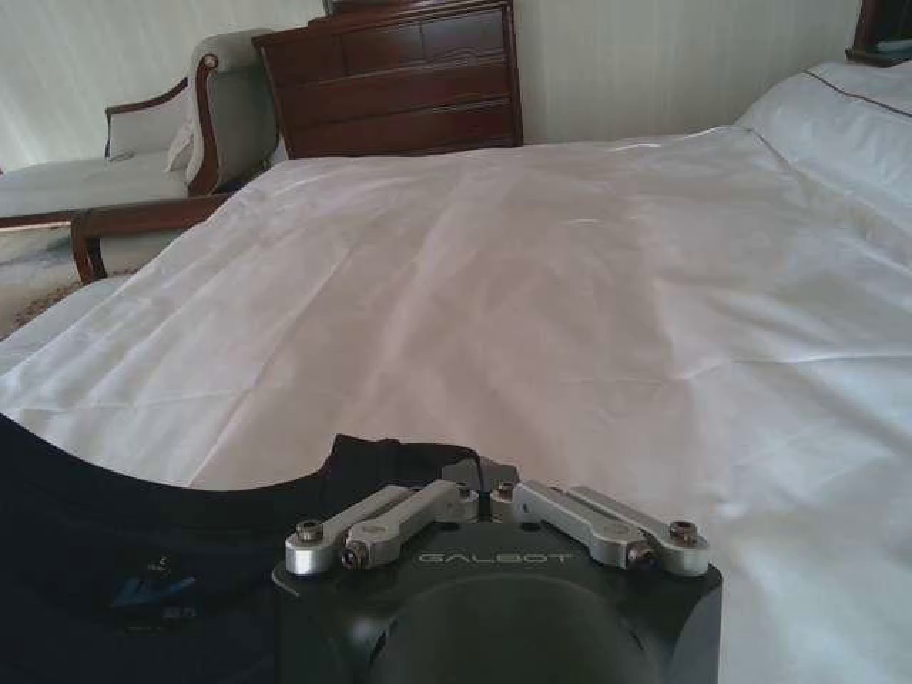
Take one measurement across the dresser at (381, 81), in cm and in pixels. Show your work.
True size ~ 111.8 cm
Opposite edges: (272, 90), (516, 70)
Size in the image = sqrt((516 - 272)**2 + (90 - 70)**2) = 245 px
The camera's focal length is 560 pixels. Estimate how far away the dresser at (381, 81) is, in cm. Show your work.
Depth = focal length * true size / size in the image = 560 * 111.8 / 245 = 255.5 cm
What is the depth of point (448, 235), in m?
0.771
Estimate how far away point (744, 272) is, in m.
0.552
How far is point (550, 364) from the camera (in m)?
0.494
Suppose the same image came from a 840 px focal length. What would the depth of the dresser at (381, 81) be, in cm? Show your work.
Depth = focal length * true size / size in the image = 840 * 111.8 / 245 = 383.3 cm
